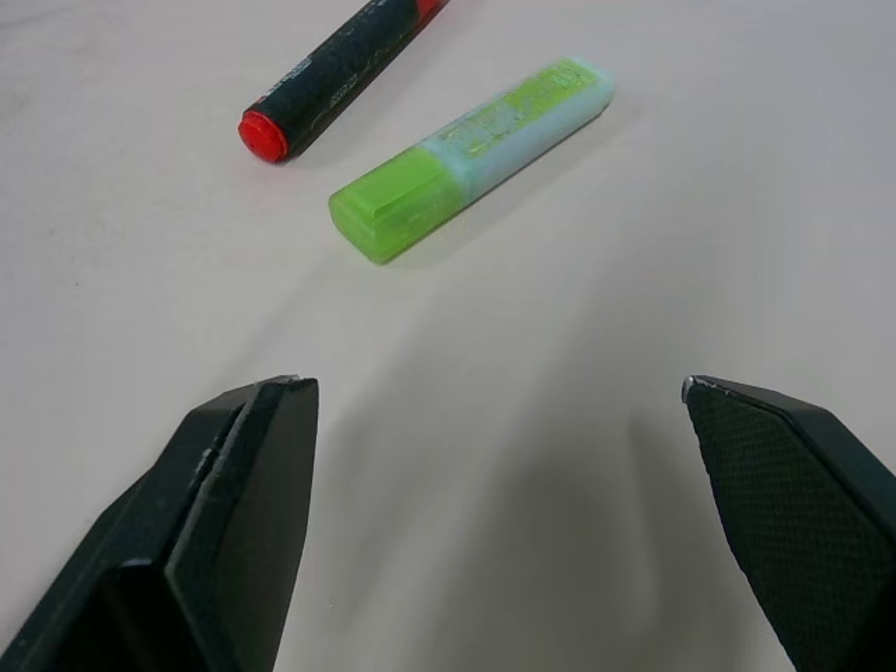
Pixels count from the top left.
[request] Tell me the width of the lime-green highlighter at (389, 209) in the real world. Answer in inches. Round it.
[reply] 1 in
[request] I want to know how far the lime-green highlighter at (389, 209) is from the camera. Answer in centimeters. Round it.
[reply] 15 cm
